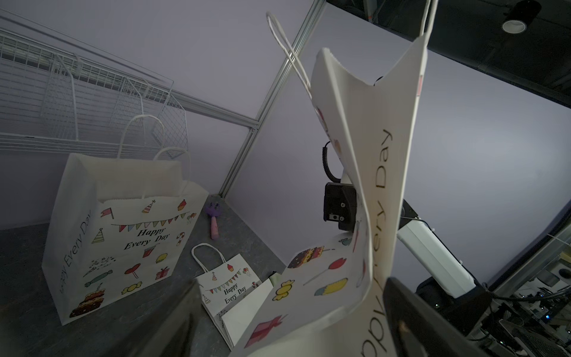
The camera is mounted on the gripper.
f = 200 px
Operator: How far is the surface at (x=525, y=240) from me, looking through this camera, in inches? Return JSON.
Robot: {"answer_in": 23.0}
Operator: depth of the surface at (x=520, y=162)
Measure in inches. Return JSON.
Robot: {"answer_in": 23.1}
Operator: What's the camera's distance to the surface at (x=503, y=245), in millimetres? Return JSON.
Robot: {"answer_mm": 602}
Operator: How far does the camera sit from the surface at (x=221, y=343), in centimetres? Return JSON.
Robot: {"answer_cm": 49.4}
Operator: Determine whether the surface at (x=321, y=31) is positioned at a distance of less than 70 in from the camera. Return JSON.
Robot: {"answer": true}
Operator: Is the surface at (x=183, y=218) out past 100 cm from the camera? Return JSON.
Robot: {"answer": false}
